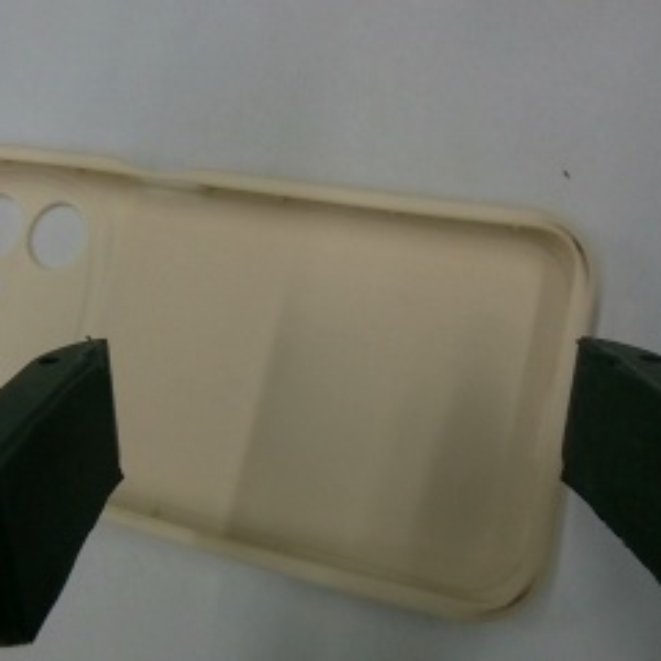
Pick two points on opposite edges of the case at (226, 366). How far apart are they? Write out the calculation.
Actual size ≈ 8.4 cm
Opposite edges: (201, 536), (255, 180)
Size in pixels = √((255 − 201)² + (536 − 180)²) = 360 px
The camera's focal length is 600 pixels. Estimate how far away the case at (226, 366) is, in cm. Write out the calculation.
Depth = focal length × actual size ÷ size in pixels = 600 × 8.4 ÷ 360 = 14.0 cm
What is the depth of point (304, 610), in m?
0.130
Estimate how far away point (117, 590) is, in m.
0.142
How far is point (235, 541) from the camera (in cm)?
13.1
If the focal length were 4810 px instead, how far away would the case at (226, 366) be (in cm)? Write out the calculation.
Depth = focal length × actual size ÷ size in pixels = 4810 × 8.4 ÷ 360 = 112.2 cm
